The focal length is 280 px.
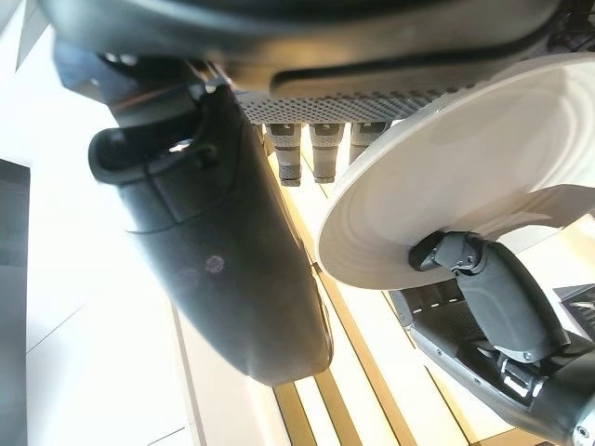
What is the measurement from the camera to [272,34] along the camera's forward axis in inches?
1.68

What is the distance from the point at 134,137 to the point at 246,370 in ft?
0.236

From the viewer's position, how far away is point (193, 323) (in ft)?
0.248

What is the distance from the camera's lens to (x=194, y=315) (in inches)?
2.85

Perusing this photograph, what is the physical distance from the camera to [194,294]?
0.222 feet

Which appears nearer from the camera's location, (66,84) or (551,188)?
(66,84)

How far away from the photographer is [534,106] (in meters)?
0.155

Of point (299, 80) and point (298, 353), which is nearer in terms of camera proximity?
point (299, 80)

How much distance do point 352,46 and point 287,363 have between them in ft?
0.277

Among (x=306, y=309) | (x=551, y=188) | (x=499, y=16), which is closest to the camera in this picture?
(x=499, y=16)

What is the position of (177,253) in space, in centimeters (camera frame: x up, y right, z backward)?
(-0.5, -2.6, -6.1)

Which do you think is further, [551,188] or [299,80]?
[551,188]

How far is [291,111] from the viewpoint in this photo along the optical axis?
0.255 ft

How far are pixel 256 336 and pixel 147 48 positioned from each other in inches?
2.71

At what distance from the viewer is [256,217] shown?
0.206 ft

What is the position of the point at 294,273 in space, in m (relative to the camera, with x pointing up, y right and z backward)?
(-0.011, -0.001, -0.075)

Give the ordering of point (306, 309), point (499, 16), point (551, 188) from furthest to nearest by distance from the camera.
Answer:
point (551, 188)
point (306, 309)
point (499, 16)

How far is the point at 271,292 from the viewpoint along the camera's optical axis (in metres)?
0.072

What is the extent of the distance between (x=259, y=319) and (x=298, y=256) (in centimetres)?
2.0

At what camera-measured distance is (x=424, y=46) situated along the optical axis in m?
0.047

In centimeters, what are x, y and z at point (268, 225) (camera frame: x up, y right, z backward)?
(0.1, -0.7, -6.5)

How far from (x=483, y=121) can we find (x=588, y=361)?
0.144 meters
